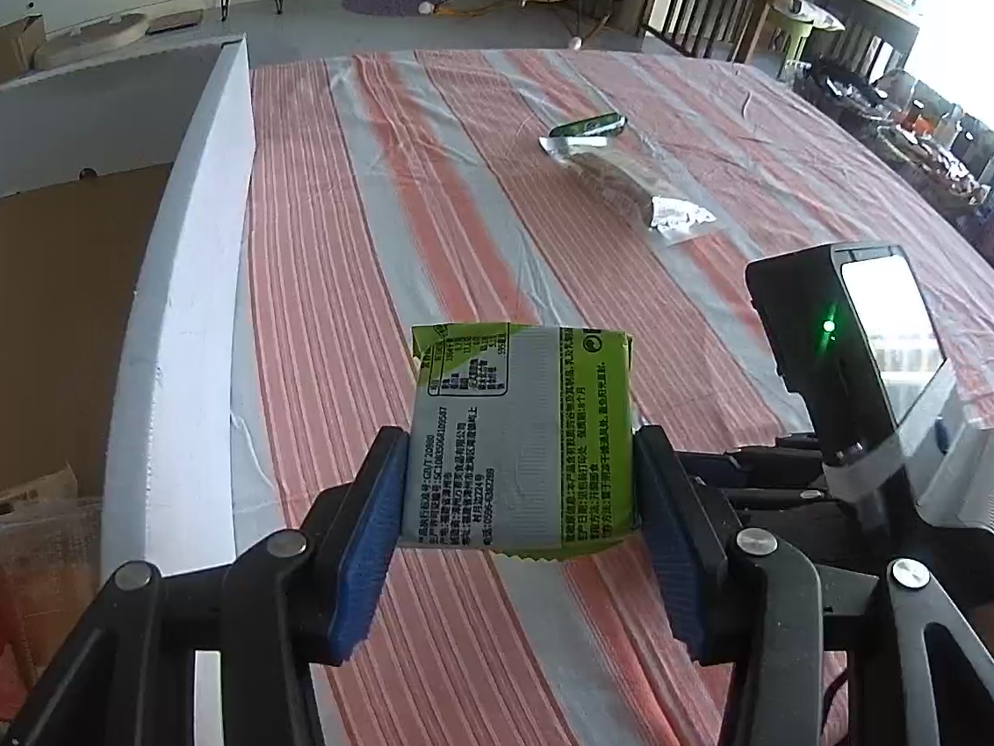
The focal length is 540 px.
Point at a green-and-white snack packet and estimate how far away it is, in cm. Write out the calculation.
Position in the image: (522, 428)
Opposite edges: (411, 433), (630, 446)
Apparent size = √((630 - 411)² + (446 - 433)²) = 219 px
Actual size ≈ 4.7 cm
Depth = focal length × actual size / apparent size = 540 × 4.7 / 219 = 11.6 cm
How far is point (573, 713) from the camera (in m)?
0.174
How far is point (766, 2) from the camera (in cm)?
169.3
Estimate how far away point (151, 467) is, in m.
0.123
